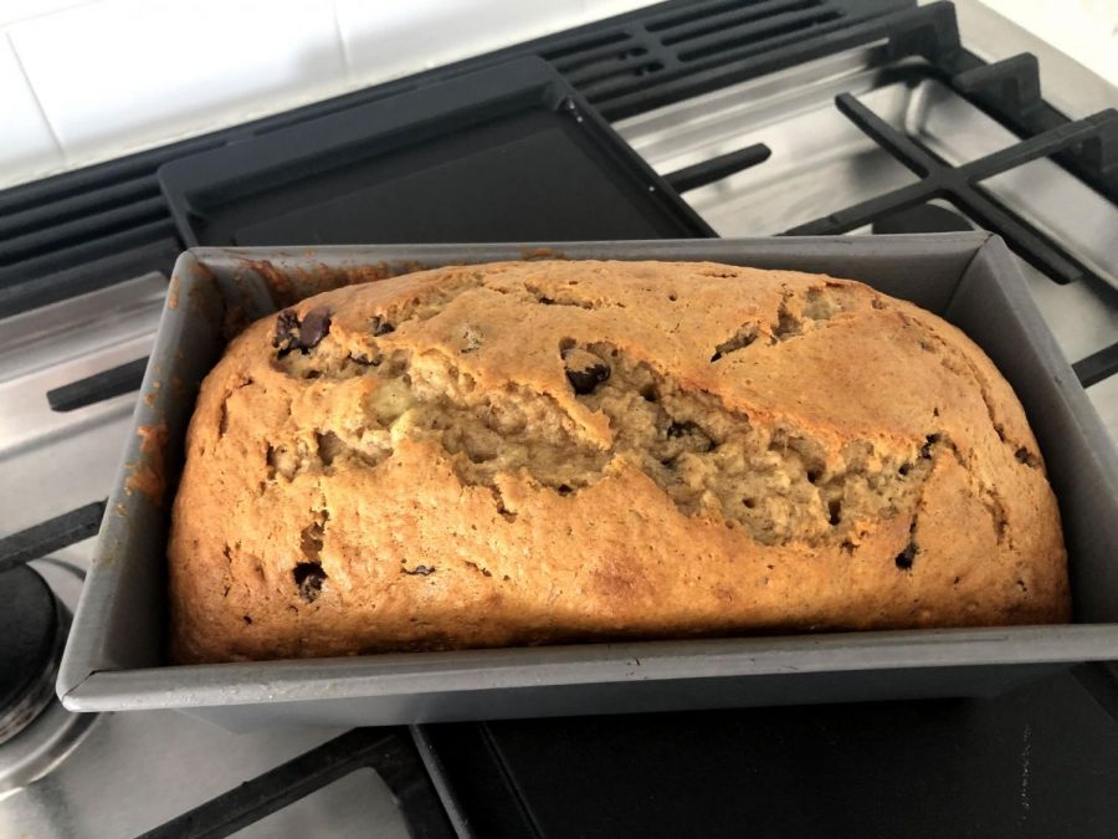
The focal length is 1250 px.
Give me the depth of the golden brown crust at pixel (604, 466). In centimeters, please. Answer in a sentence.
The golden brown crust at pixel (604, 466) is at a depth of 31.0 centimeters.
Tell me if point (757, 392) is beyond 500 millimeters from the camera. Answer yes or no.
No
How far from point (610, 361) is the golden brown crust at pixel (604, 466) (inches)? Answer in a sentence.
The real-world distance between the golden brown crust at pixel (604, 466) and point (610, 361) is approximately 1.2 inches.
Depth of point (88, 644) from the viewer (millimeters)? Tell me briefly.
Point (88, 644) appears at a camera distance of 281 millimeters.
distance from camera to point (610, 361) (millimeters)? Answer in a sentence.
The estimated depth of point (610, 361) from the camera is 323 millimeters.
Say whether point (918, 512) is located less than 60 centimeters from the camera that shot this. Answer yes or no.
Yes
